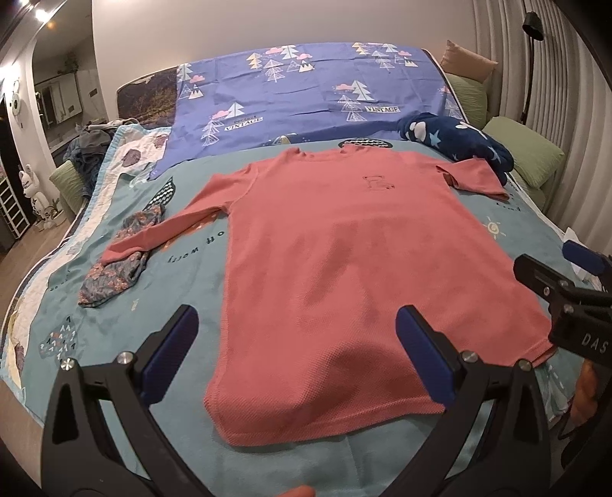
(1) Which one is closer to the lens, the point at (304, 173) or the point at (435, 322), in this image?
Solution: the point at (435, 322)
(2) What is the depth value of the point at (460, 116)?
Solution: 0.864 meters
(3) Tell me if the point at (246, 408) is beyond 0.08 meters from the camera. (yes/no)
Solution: yes
